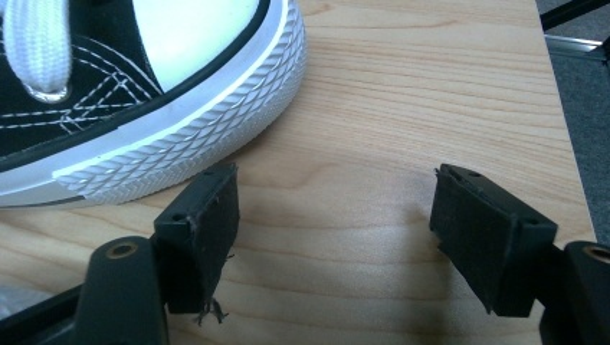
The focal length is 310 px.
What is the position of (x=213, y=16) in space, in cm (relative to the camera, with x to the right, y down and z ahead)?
(-2.5, -4.4, 8.7)

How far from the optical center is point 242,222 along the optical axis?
107 mm

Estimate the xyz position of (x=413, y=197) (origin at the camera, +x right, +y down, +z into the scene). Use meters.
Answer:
(0.039, 0.009, 0.111)

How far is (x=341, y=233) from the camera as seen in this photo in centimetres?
10.4

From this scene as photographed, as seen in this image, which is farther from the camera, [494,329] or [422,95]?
[422,95]

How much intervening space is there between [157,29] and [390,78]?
0.096 m

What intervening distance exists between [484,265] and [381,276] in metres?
0.035

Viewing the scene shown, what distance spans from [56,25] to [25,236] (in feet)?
0.244

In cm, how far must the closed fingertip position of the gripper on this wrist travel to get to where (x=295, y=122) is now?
3.3

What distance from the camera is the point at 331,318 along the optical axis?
0.301ft

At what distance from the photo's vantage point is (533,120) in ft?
0.419

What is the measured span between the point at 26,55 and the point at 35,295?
0.072 metres

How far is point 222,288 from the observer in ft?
0.316

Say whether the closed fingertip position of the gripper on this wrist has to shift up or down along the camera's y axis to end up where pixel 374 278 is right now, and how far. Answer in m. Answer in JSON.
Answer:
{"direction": "down", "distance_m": 0.027}

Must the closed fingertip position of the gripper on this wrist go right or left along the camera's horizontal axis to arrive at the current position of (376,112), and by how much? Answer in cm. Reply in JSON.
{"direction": "right", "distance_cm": 2.1}

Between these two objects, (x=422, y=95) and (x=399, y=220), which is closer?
(x=399, y=220)

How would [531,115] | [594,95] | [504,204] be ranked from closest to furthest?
1. [504,204]
2. [531,115]
3. [594,95]

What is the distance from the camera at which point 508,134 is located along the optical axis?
0.124m

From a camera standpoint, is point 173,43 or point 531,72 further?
point 531,72

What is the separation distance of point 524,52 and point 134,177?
0.175 m

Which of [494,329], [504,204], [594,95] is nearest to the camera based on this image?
[504,204]

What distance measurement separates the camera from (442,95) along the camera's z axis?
0.441 ft

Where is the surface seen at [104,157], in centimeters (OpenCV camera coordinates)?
(-5.3, -0.4, 8.2)

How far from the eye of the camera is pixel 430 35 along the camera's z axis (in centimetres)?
15.4

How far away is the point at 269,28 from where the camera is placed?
3.54 inches

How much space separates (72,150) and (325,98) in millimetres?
91

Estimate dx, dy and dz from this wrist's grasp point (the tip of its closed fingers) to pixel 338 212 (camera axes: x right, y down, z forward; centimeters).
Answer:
(0.3, 0.7, -0.4)
